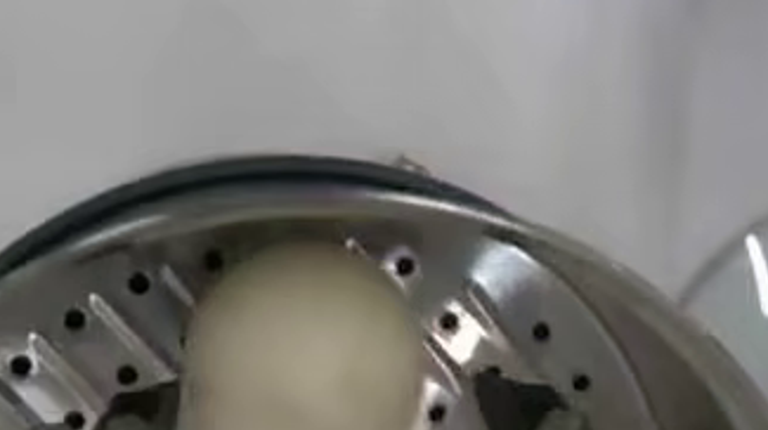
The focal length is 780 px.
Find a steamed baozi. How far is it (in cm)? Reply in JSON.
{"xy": [296, 355], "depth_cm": 21.0}
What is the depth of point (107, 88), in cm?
37.7
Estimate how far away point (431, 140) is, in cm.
39.8
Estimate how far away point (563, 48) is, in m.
0.41
